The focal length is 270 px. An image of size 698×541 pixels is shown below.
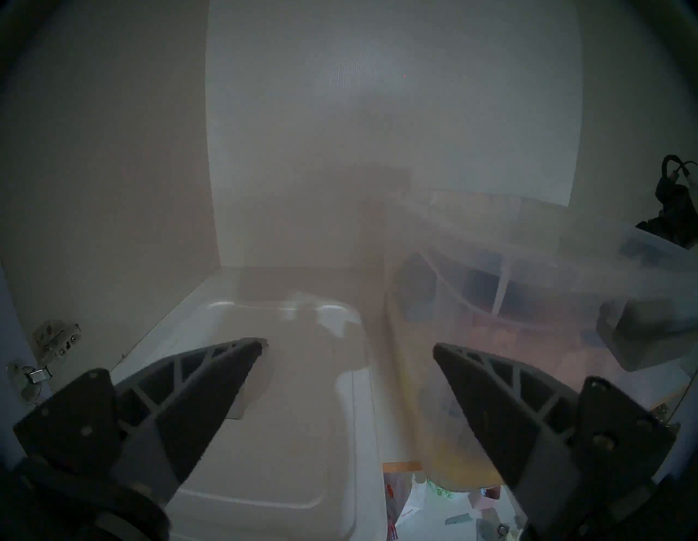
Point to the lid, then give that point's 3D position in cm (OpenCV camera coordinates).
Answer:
[294, 416], at (-5.5, 15.5, 26.8)

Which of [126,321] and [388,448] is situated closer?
[388,448]

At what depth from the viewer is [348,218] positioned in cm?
65.9

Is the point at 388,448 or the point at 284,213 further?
the point at 284,213

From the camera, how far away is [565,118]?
0.576 meters

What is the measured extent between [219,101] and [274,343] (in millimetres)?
547

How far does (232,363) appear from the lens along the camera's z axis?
0.292ft

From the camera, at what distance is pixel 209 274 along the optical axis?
0.627 metres

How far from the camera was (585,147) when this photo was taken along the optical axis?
22.77 inches

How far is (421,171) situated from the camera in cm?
62.8

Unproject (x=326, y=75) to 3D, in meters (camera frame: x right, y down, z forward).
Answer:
(-0.045, -0.425, 0.540)

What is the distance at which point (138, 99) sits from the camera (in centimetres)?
32.8

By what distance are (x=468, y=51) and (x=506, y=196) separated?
371 mm

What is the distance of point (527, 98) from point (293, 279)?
0.729 metres

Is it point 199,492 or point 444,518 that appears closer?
point 199,492

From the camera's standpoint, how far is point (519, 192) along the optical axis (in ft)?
2.149

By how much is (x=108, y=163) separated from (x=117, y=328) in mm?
227

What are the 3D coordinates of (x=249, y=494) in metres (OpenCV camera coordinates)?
(-0.080, 0.186, 0.188)
